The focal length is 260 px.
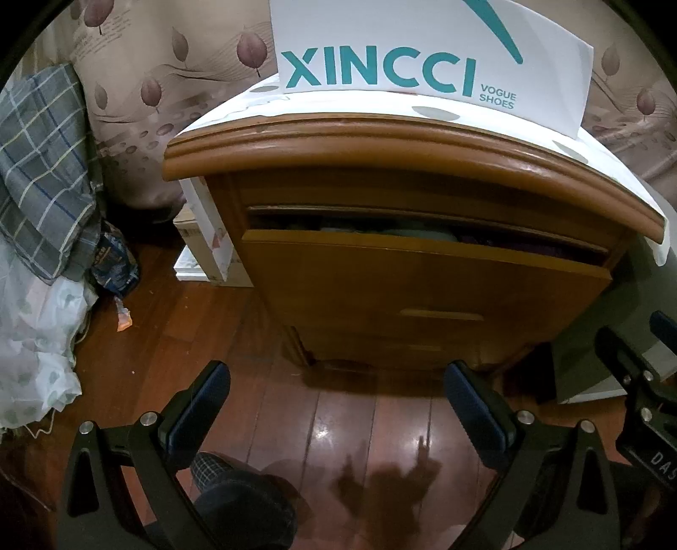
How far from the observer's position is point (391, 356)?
432 millimetres

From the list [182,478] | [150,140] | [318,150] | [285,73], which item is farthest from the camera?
[150,140]

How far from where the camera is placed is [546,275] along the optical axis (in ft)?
0.636

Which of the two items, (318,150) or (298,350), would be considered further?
(298,350)

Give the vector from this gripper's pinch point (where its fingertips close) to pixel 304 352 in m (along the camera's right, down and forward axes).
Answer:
(-0.062, 0.089, 0.355)

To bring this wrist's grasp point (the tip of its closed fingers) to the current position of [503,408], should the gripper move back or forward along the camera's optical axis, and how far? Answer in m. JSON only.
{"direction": "back", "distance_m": 0.063}

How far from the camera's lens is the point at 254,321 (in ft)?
2.018

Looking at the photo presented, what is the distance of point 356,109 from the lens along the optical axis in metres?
0.135

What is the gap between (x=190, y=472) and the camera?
39.3 cm

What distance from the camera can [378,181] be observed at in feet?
0.591

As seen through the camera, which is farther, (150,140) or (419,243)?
(150,140)

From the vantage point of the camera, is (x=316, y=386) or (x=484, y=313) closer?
(x=484, y=313)

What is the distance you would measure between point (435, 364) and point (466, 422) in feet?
1.361

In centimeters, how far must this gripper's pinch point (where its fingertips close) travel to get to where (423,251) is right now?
11.8

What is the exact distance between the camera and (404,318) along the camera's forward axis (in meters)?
0.299

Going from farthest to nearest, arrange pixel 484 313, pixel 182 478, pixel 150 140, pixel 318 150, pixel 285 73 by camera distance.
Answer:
pixel 150 140, pixel 182 478, pixel 484 313, pixel 285 73, pixel 318 150

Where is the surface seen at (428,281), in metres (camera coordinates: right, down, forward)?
(0.085, -0.006, 0.233)

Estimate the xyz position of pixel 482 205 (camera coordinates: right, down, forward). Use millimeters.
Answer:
(117, -66, 180)

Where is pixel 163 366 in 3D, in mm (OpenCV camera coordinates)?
(-452, 205, 546)

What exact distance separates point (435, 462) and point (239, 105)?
1.976 ft

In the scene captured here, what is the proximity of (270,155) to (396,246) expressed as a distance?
0.118 meters

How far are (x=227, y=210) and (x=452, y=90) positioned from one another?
233 mm

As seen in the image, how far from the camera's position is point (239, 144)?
0.144m

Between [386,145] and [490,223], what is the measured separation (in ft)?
0.407

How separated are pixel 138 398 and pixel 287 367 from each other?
430 millimetres

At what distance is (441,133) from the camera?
0.124 m

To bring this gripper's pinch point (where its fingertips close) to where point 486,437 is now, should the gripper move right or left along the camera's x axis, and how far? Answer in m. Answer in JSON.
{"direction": "right", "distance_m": 0.050}
